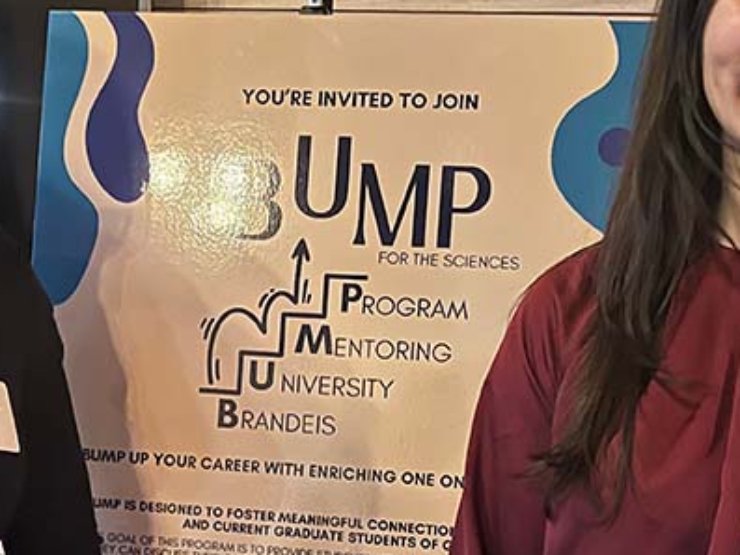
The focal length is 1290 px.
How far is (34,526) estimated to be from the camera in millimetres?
1259

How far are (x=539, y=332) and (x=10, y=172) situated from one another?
1.03 m

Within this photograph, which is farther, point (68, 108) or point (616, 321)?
point (68, 108)

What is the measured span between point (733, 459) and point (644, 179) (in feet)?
0.82

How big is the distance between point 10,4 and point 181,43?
0.35 meters

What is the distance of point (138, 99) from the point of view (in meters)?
1.65

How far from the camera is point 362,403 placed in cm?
160

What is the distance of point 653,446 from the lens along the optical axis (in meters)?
1.00

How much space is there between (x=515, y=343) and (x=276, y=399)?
55cm

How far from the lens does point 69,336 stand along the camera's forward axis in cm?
164

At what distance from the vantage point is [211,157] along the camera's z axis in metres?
1.63

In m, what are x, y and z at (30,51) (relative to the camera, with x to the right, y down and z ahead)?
(-0.49, -0.33, 1.85)

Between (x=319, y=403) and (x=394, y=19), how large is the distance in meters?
0.49

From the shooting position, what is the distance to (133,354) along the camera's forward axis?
1.63m

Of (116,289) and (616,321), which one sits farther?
(116,289)

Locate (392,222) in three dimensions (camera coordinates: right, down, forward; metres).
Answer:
(0.03, -0.07, 1.61)

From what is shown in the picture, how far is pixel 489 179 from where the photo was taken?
1.60 m

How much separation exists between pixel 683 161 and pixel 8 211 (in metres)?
1.12

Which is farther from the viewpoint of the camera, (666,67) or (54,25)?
(54,25)

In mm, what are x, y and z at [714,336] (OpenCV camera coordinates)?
(269, 46, 1024)

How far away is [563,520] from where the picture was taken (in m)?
1.03
